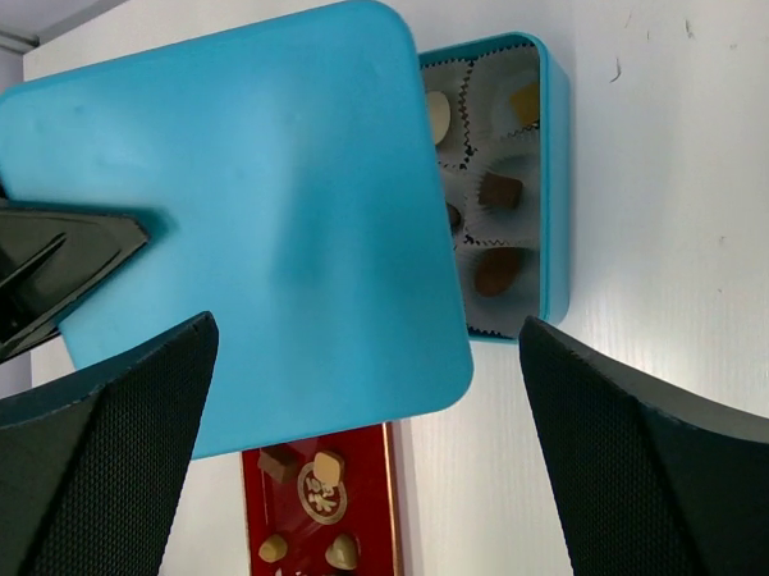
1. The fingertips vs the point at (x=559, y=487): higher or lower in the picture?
In the picture, the fingertips appear higher than the point at (x=559, y=487).
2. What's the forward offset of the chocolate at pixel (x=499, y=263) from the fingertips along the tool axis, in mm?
I'd say 138 mm.
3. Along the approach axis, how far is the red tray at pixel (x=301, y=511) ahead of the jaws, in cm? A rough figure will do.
Roughly 4 cm.
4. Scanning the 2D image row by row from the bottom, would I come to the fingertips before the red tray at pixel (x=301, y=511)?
No.
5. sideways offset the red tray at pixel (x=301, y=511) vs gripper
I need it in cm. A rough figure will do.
That's 7 cm left.
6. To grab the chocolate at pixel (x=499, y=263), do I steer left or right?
For the chocolate at pixel (x=499, y=263), it's right.
